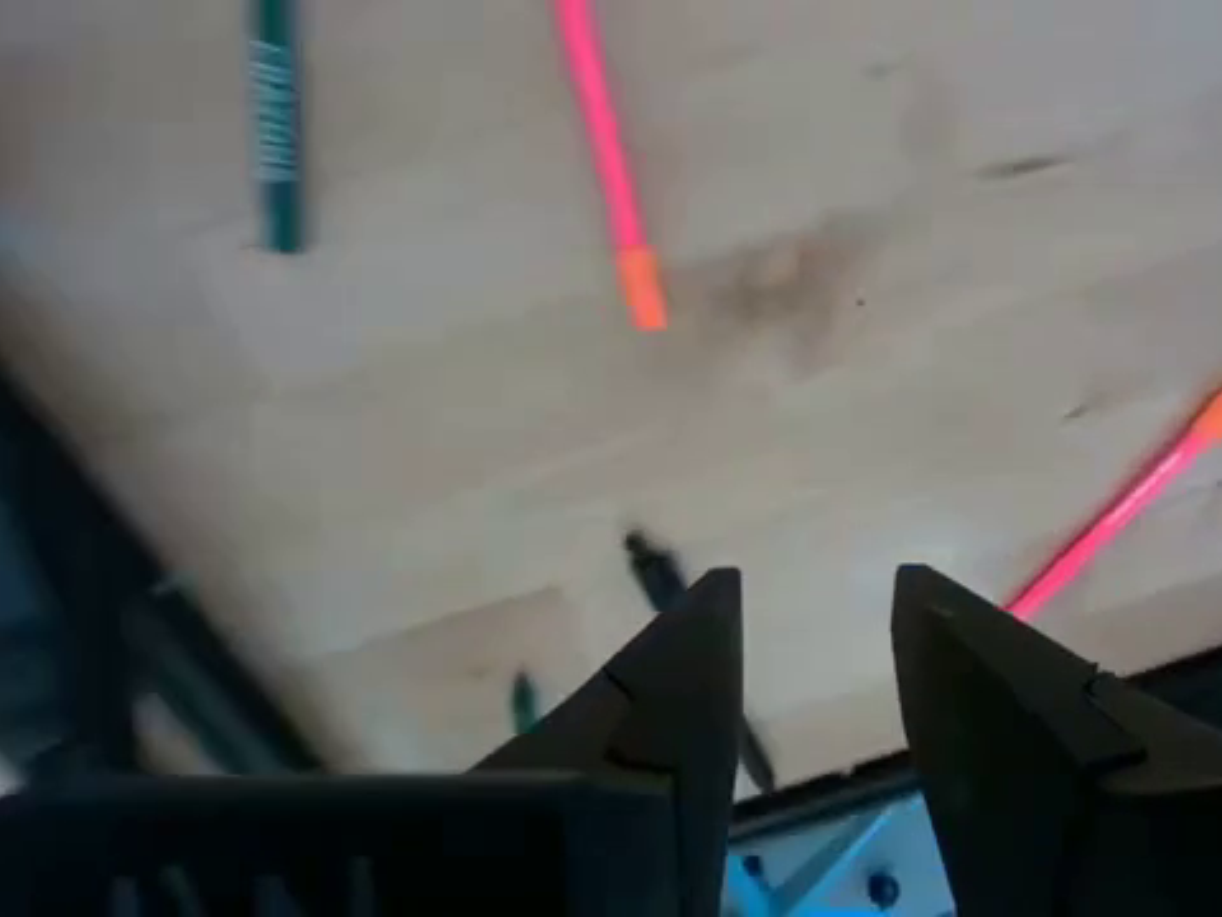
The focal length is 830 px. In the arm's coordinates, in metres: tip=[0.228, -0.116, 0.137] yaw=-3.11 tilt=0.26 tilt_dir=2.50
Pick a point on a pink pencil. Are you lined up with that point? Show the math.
Pink pencil: at (630, 243)
Going straight down, the gripper lands at: (664, 281)
Gap right in the image ≈ -0.009 m
Gap up in the image ≈ 0.011 m
Image right, in the arm's axes = (cos(yaw), sin(yaw)) = (cos(-3.11), sin(-3.11)) = (-1.000, -0.032)
Image up, in the arm's axes = (-sin(yaw), cos(yaw)) = (0.032, -1.000)
Move = gap right * image right + gap up * image up = -0.009 * (-1.000, -0.032) + 0.011 * (0.032, -1.000) = (0.009, -0.011) m
Goal = tip + move = (0.228, -0.116) + (0.009, -0.011) = (0.237, -0.127) m
Distance to move = sqrt(0.009^2 + (-0.011)^2) = 0.014 m
Lined up (within 0.02 m)? 0.014 < 0.02, so yes
